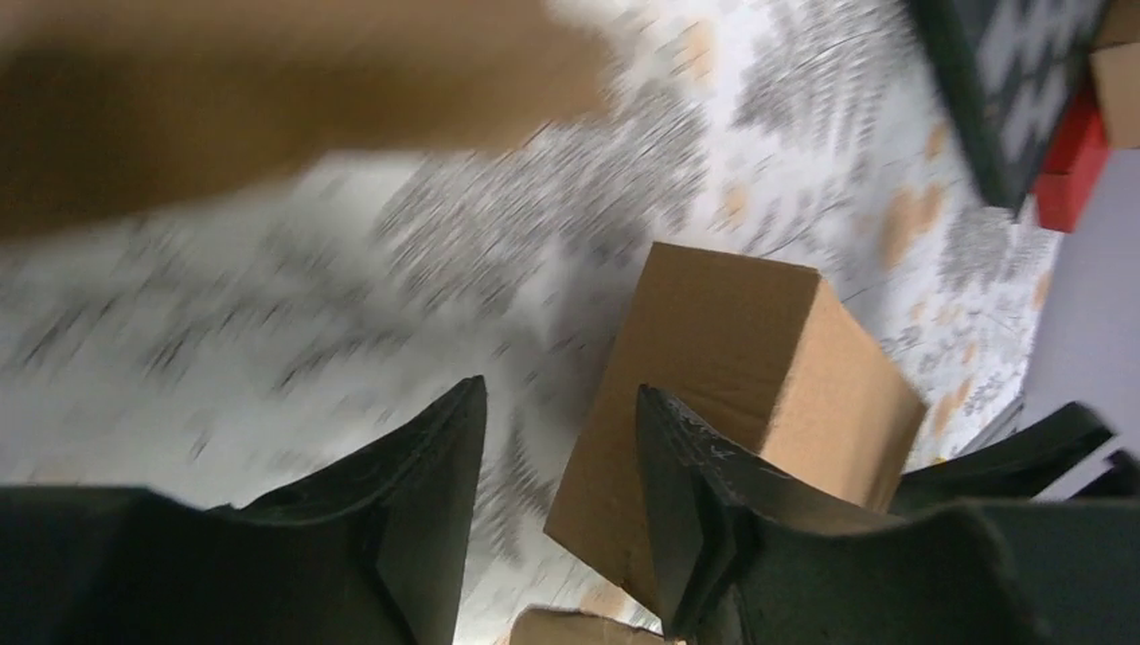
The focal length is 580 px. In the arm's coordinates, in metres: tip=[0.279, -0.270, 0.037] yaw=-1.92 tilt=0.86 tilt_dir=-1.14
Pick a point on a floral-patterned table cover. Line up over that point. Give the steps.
Floral-patterned table cover: at (231, 336)
Where the gripper would land: (501, 367)
Gap right in the image ≈ -0.067 m
Gap up in the image ≈ 0.023 m
Image right, in the arm's axes = (cos(yaw), sin(yaw)) = (cos(-1.92), sin(-1.92)) = (-0.342, -0.940)
Image up, in the arm's axes = (-sin(yaw), cos(yaw)) = (0.940, -0.342)
Move = gap right * image right + gap up * image up = -0.067 * (-0.342, -0.940) + 0.023 * (0.940, -0.342) = (0.045, 0.055) m
Target = tip + move = (0.279, -0.270) + (0.045, 0.055) = (0.324, -0.215) m
Length of the move = sqrt(0.045^2 + 0.055^2) = 0.071 m
Lined up before moving (within 0.02 m)? 0.071 >= 0.02, so no
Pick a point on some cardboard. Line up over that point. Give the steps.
Cardboard: at (742, 336)
Where the gripper would land: (501, 367)
Gap right in the image ≈ 0.043 m
Gap up in the image ≈ 0.014 m
Image right, in the arm's axes = (cos(yaw), sin(yaw)) = (cos(-1.92), sin(-1.92)) = (-0.342, -0.940)
Image up, in the arm's axes = (-sin(yaw), cos(yaw)) = (0.940, -0.342)
Move = gap right * image right + gap up * image up = 0.043 * (-0.342, -0.940) + 0.014 * (0.940, -0.342) = (-0.002, -0.045) m
Target = tip + move = (0.279, -0.270) + (-0.002, -0.045) = (0.277, -0.315) m
Length of the move = sqrt((-0.002)^2 + (-0.045)^2) = 0.045 m
Lined up before moving (within 0.02 m)? 0.045 >= 0.02, so no
